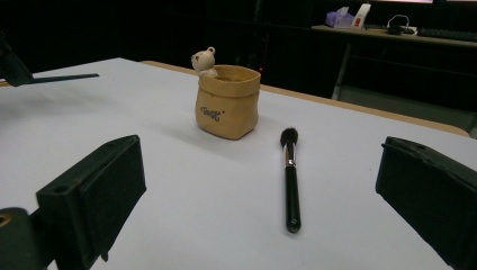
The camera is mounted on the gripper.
Estimate the camera's range to the makeup brush. Report lengths in inches. No need to be exact. Answer: 11 inches
In the real world, how wide is the tan pouch-shaped holder? Report lengths in inches. No need to be exact. Answer: 3 inches
Find the real distance, not the image one, between the makeup brush at (x=288, y=138) and the slender handle at (x=294, y=221). Report lengths in inches. No need to be exact. Answer: 5 inches
At what distance from the camera does the tan pouch-shaped holder appear? Report lengths in inches. No need to be exact. Answer: 11 inches
